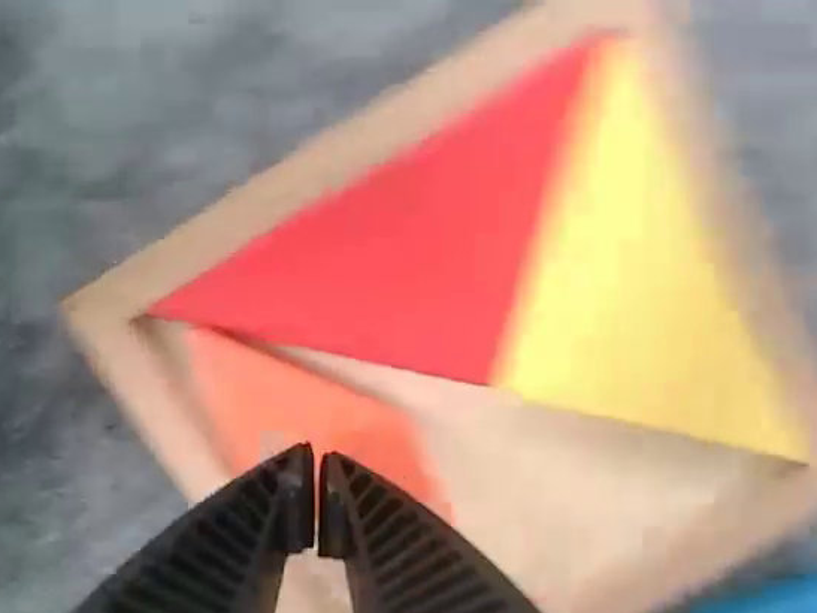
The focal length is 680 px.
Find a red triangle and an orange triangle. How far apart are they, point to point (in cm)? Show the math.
Red triangle: pixel (396, 272), depth ≈ 12.9 cm
Orange triangle: pixel (268, 404), depth ≈ 13.7 cm
Offset across the image ≈ 3.6 cm
Depth offset = 13.7 − 12.9 = 0.8 cm
Total distance = √(offset across the image² + depth offset²) = √(3.6² + 0.8²) = 3.7 cm
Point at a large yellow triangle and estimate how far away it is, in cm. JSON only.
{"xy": [629, 329], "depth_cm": 13.1}
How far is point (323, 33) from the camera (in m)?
0.130
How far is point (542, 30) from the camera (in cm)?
12.5
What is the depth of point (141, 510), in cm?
14.1
